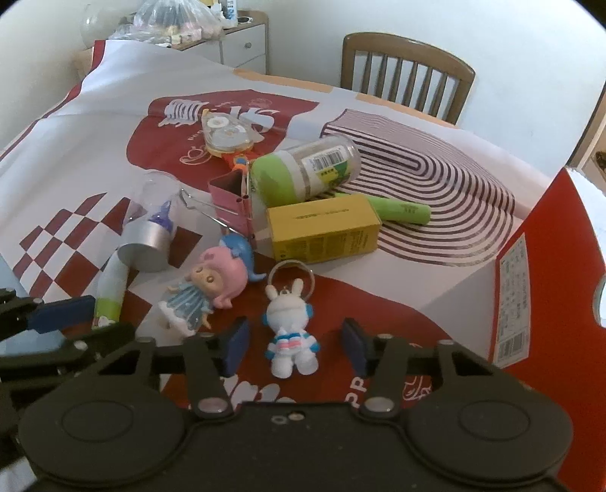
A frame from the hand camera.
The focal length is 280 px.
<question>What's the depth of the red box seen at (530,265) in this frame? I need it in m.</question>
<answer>0.141</answer>
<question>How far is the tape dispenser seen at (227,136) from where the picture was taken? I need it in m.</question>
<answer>0.262</answer>
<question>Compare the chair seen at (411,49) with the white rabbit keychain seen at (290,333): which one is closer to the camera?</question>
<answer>white rabbit keychain</answer>
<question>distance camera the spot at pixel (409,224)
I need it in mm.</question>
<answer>219</answer>
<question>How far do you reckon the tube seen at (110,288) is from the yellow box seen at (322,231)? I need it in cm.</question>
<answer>14.7</answer>
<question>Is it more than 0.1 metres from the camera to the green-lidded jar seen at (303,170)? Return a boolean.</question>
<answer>true</answer>
